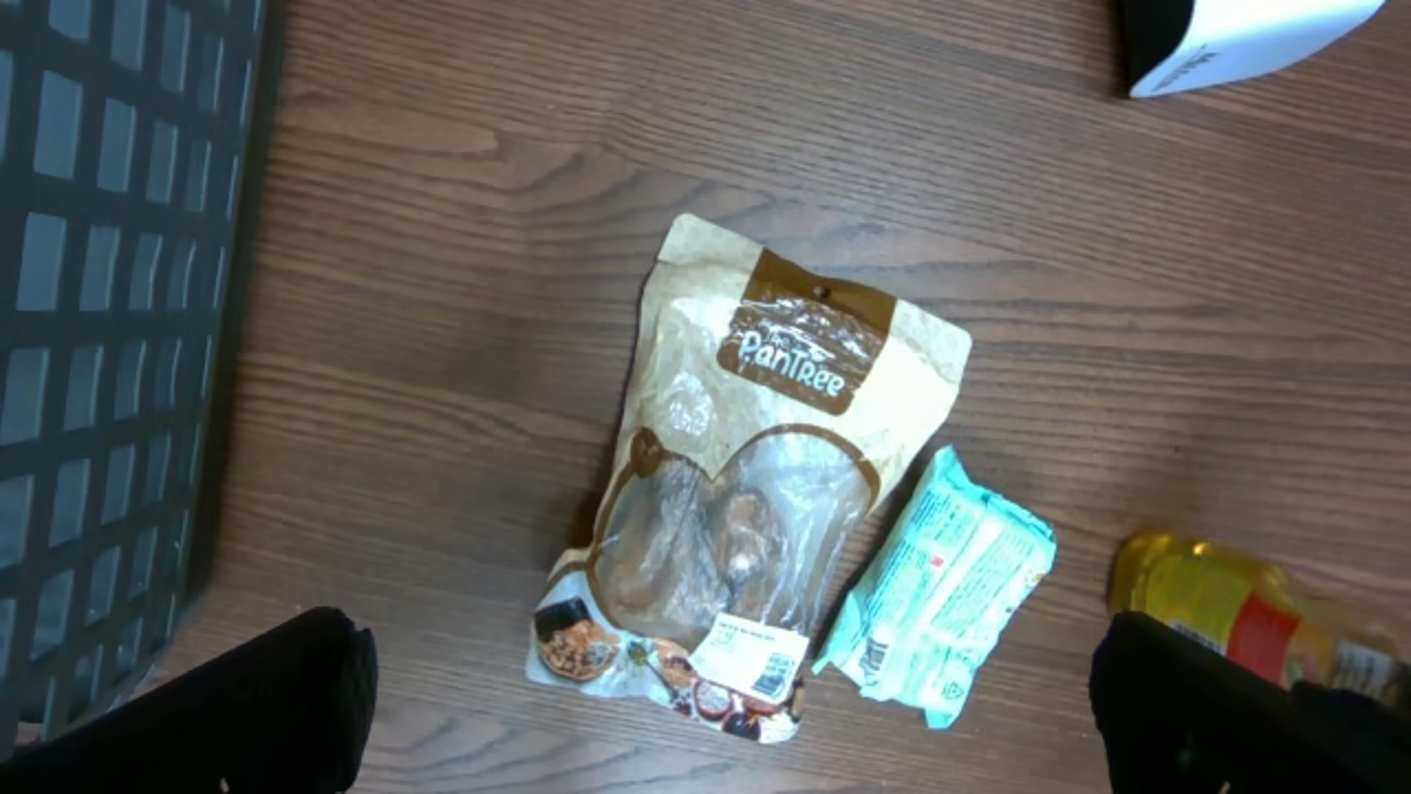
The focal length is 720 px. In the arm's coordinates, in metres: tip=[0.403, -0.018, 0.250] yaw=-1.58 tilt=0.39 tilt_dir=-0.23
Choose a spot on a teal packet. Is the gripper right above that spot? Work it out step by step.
Teal packet: at (953, 574)
Where the gripper would land: (662, 434)
Gap right in the picture ≈ 0.139 m
Gap up in the picture ≈ -0.067 m
Picture right, in the arm's axes = (cos(yaw), sin(yaw)) = (cos(-1.58), sin(-1.58)) = (-0.009, -1.000)
Picture up, in the arm's axes = (-sin(yaw), cos(yaw)) = (1.000, -0.009)
Move = gap right × picture right + gap up × picture up = 0.139 × (-0.009, -1.000) + (-0.067) × (1.000, -0.009) = (-0.068, -0.138) m
New position = tip + move = (0.403, -0.018) + (-0.068, -0.138) = (0.335, -0.156) m
Length of the move = √((-0.068)² + (-0.138)²) = 0.154 m
Lined up (within 0.02 m)? 0.154 ≥ 0.02, so no
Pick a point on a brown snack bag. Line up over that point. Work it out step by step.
Brown snack bag: at (796, 371)
Where the gripper would land: (662, 434)
Gap right in the picture ≈ 0.063 m
Gap up in the picture ≈ 0.028 m
Picture right, in the arm's axes = (cos(yaw), sin(yaw)) = (cos(-1.58), sin(-1.58)) = (-0.009, -1.000)
Picture up, in the arm's axes = (-sin(yaw), cos(yaw)) = (1.000, -0.009)
Move = gap right × picture right + gap up × picture up = 0.063 × (-0.009, -1.000) + 0.028 × (1.000, -0.009) = (0.027, -0.063) m
New position = tip + move = (0.403, -0.018) + (0.027, -0.063) = (0.430, -0.081) m
Length of the move = √(0.027² + (-0.063)²) = 0.069 m
Lined up before moving (within 0.02 m)? 0.069 ≥ 0.02, so no
